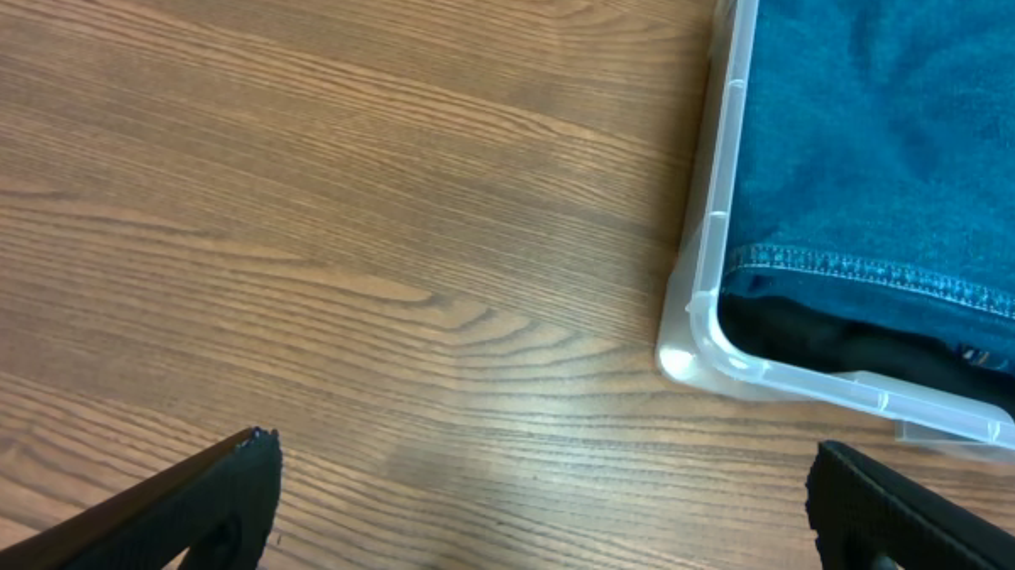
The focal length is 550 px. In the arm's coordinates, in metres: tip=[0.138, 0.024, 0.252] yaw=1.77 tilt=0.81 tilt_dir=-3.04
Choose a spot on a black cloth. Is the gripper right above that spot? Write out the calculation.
Black cloth: pixel (773, 327)
Spot straight below the gripper: (495, 463)
Offset right in the picture ≈ 0.149 m
Offset up in the picture ≈ 0.072 m
Picture right, in the arm's axes = (cos(yaw), sin(yaw)) = (cos(1.77), sin(1.77)) = (-0.198, 0.980)
Picture up, in the arm's axes = (-sin(yaw), cos(yaw)) = (-0.980, -0.198)
Move = offset right × picture right + offset up × picture up = 0.149 × (-0.198, 0.980) + 0.072 × (-0.980, -0.198) = (-0.100, 0.132) m
Target = tip + move = (0.138, 0.024) + (-0.100, 0.132) = (0.038, 0.156) m
Distance to move = √((-0.100)² + 0.132²) = 0.166 m
Lined up (within 0.02 m)? 0.166 ≥ 0.02, so no
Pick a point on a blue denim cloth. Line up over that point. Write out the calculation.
Blue denim cloth: pixel (905, 212)
Spot straight below the gripper: (495, 463)
Offset right in the picture ≈ 0.209 m
Offset up in the picture ≈ 0.126 m
Picture right, in the arm's axes = (cos(yaw), sin(yaw)) = (cos(1.77), sin(1.77)) = (-0.198, 0.980)
Picture up, in the arm's axes = (-sin(yaw), cos(yaw)) = (-0.980, -0.198)
Move = offset right × picture right + offset up × picture up = 0.209 × (-0.198, 0.980) + 0.126 × (-0.980, -0.198) = (-0.165, 0.180) m
Target = tip + move = (0.138, 0.024) + (-0.165, 0.180) = (-0.027, 0.204) m
Distance to move = √((-0.165)² + 0.180²) = 0.244 m
Lined up to begin with (within 0.02 m)? 0.244 ≥ 0.02, so no
